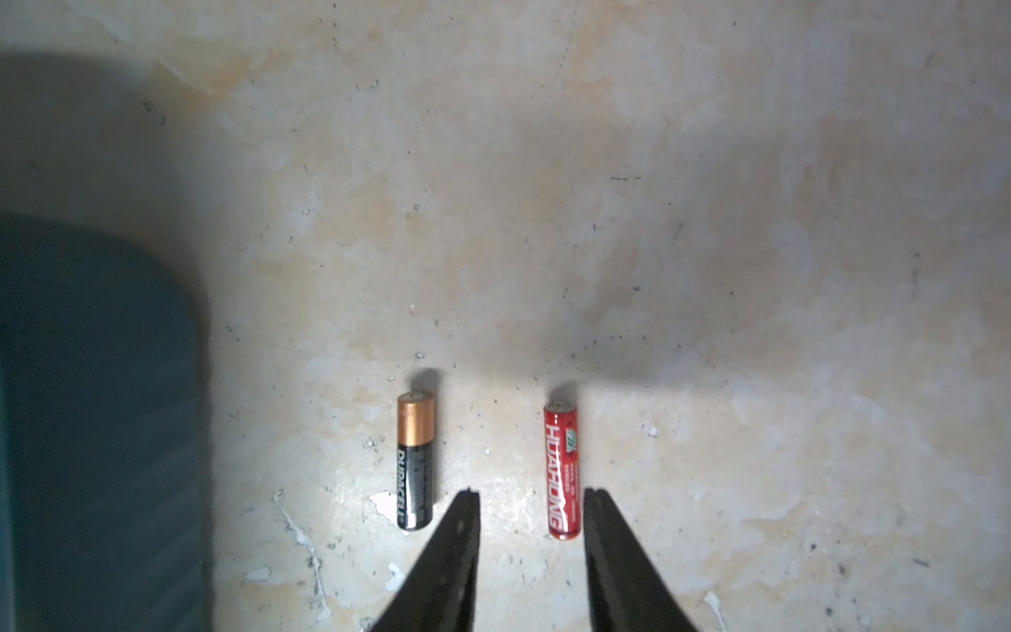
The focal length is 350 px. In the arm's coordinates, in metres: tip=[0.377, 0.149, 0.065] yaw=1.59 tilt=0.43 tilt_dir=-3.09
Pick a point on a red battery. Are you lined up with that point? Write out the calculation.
Red battery: at (559, 411)
Where the gripper would land: (528, 439)
Error right in the picture ≈ 0.012 m
Error up in the picture ≈ 0.014 m
Picture right, in the arm's axes = (cos(yaw), sin(yaw)) = (cos(1.59), sin(1.59)) = (-0.019, 1.000)
Picture up, in the arm's axes = (-sin(yaw), cos(yaw)) = (-1.000, -0.019)
Move = error right × picture right + error up × picture up = 0.012 × (-0.019, 1.000) + 0.014 × (-1.000, -0.019) = (-0.014, 0.012) m
Goal = tip + move = (0.377, 0.149) + (-0.014, 0.012) = (0.363, 0.161) m
Length of the move = √((-0.014)² + 0.012²) = 0.018 m
Lined up (within 0.02 m)? 0.018 < 0.02, so yes
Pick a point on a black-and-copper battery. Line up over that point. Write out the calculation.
Black-and-copper battery: at (416, 404)
Where the gripper would land: (528, 439)
Error right in the picture ≈ -0.043 m
Error up in the picture ≈ 0.017 m
Picture right, in the arm's axes = (cos(yaw), sin(yaw)) = (cos(1.59), sin(1.59)) = (-0.019, 1.000)
Picture up, in the arm's axes = (-sin(yaw), cos(yaw)) = (-1.000, -0.019)
Move = error right × picture right + error up × picture up = -0.043 × (-0.019, 1.000) + 0.017 × (-1.000, -0.019) = (-0.016, -0.043) m
Goal = tip + move = (0.377, 0.149) + (-0.016, -0.043) = (0.361, 0.106) m
Length of the move = √((-0.016)² + (-0.043)²) = 0.046 m
Lined up to begin with (within 0.02 m)? 0.046 ≥ 0.02, so no
